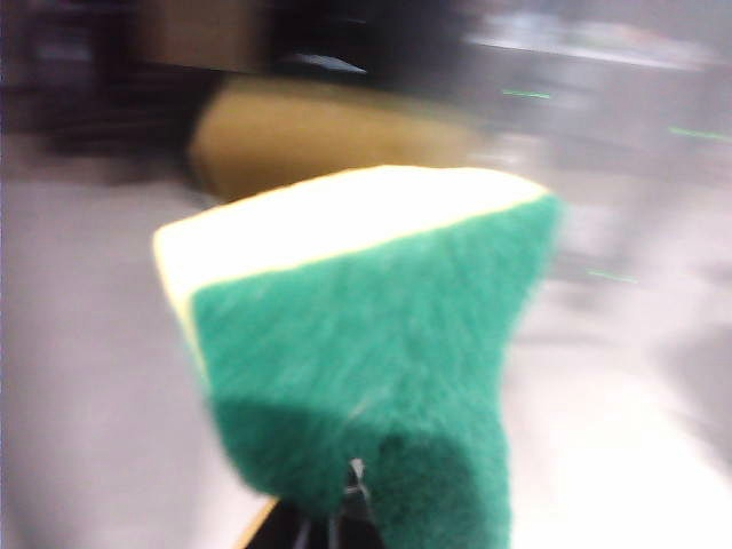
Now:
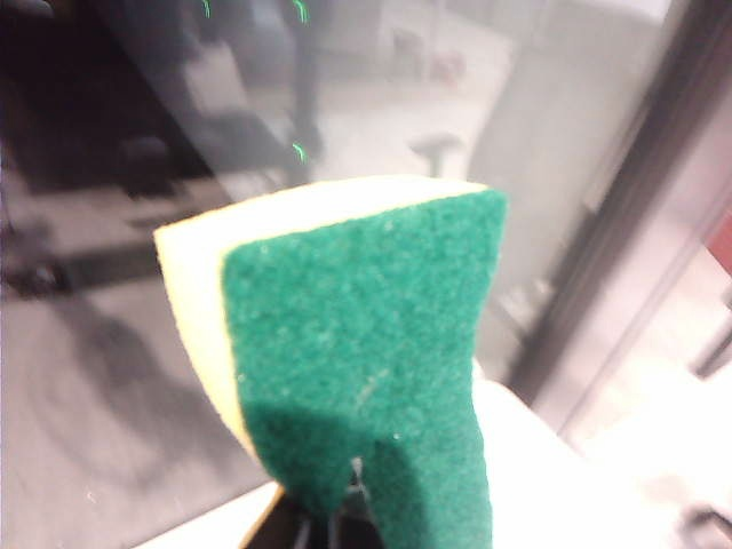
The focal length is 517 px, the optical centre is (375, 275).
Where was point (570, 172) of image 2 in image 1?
out of view
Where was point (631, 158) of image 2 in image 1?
out of view
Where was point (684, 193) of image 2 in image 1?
out of view
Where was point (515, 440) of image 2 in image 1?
out of view
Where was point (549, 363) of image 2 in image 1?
out of view
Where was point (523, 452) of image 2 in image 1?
out of view
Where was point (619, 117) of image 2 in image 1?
out of view
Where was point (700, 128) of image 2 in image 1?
out of view
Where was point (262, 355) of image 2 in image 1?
moved
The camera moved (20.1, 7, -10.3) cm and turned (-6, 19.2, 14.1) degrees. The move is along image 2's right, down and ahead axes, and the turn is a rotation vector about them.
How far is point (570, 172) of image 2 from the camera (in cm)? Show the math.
Match in image 1: out of view, so can't triangulate
Depth by eye ≈ 76.2 cm
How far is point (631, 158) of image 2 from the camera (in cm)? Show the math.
Match in image 1: out of view, so can't triangulate
Depth by eye ≈ 69.8 cm
